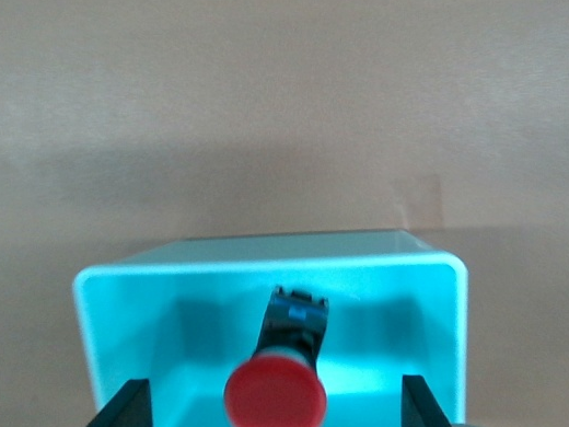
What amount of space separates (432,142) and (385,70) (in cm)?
4.2

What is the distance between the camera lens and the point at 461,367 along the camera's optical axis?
0.15m

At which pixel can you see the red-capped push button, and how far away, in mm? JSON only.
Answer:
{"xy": [275, 401], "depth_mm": 154}

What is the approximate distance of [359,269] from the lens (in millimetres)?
221

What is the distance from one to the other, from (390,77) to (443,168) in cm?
5.2

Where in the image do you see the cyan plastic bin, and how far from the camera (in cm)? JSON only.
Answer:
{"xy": [443, 311], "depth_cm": 16.6}

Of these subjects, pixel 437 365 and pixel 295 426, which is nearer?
pixel 295 426

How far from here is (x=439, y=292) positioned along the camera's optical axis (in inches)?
6.67

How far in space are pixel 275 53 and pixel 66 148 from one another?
12.1 cm

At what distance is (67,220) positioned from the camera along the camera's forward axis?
23.6cm

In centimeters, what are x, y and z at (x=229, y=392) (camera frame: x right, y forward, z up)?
(-2.1, 15.7, -6.7)

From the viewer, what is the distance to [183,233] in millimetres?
229

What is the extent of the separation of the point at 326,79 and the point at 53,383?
0.775 feet

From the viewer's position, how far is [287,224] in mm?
222

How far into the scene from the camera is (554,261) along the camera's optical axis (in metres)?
0.21

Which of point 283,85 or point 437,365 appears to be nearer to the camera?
point 437,365

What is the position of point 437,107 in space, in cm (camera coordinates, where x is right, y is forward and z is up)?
(7.4, 20.3, 5.1)

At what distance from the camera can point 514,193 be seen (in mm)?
206

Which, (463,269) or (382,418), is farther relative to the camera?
(382,418)
